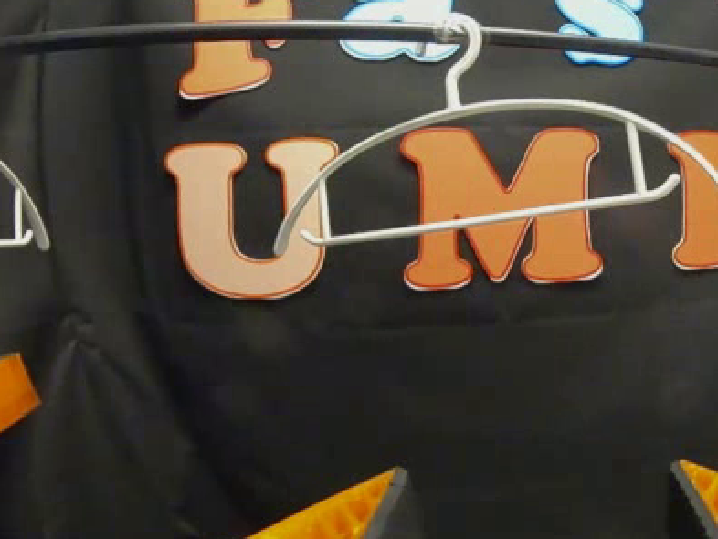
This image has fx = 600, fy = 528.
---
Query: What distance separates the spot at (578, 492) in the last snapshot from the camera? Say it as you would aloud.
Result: one hundred six centimetres
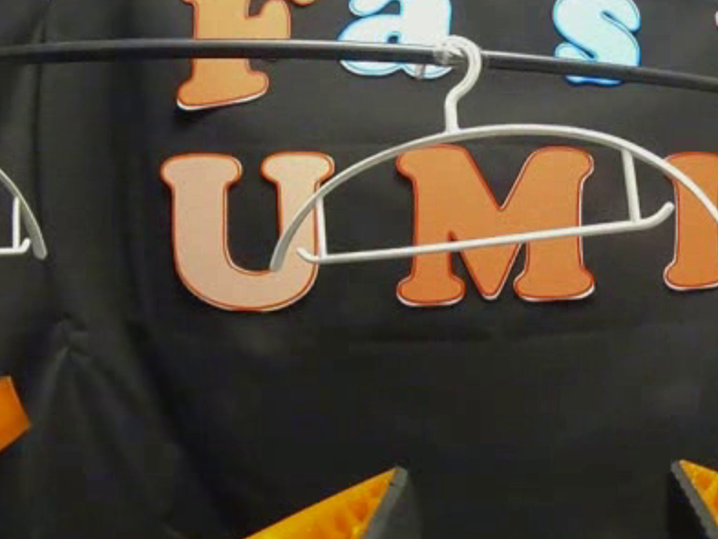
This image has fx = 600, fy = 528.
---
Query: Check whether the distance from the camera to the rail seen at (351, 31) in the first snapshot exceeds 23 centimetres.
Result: yes
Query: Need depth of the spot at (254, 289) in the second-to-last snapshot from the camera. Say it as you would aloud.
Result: one hundred eleven centimetres
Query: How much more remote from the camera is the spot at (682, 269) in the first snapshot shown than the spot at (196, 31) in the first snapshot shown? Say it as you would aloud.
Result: sixty-five centimetres
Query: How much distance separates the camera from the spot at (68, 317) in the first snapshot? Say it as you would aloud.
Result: one hundred four centimetres
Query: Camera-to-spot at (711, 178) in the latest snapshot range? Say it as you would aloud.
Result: one hundred nine centimetres
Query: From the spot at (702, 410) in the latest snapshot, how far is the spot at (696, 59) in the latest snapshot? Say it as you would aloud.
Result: ninety-two centimetres
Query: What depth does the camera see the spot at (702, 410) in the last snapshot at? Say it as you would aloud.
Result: one hundred six centimetres
